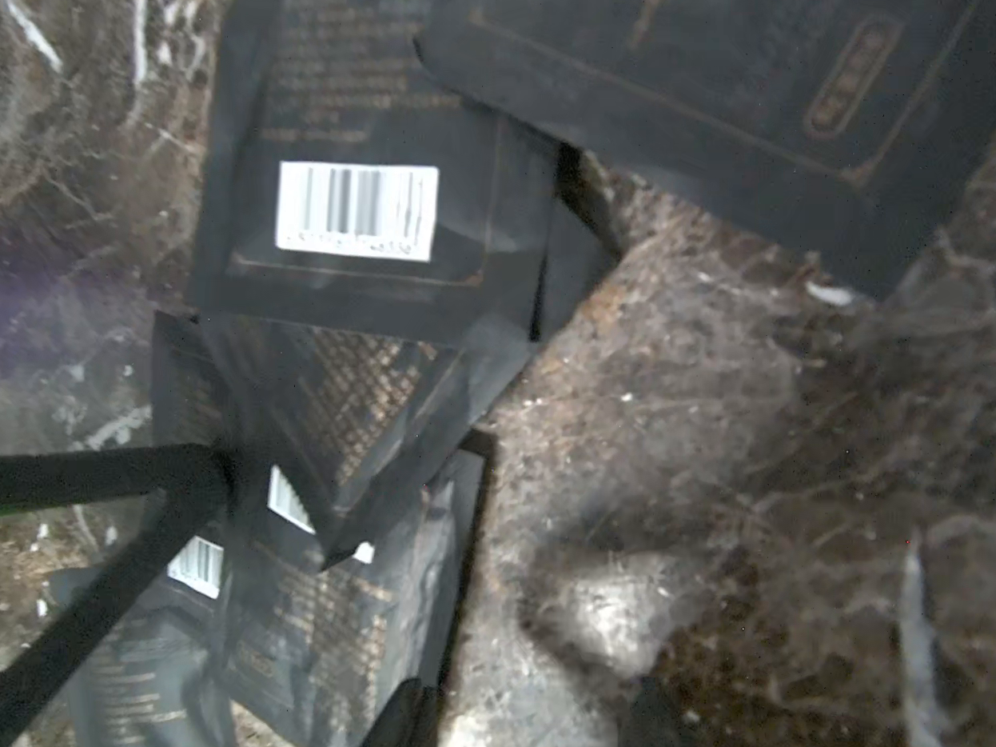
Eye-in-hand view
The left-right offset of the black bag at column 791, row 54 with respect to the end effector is 3.5 centimetres right.
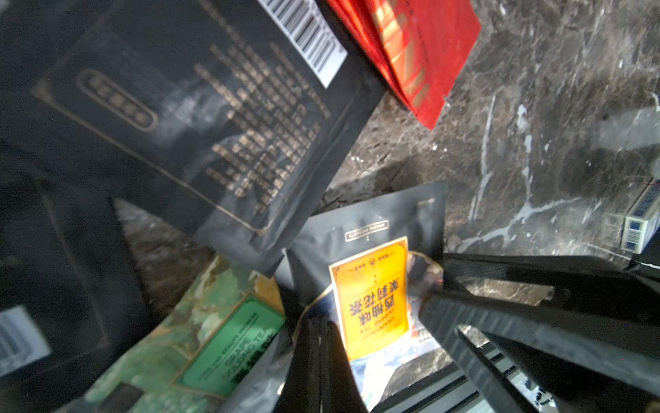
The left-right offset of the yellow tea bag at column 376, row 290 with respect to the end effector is 2.2 centimetres right.
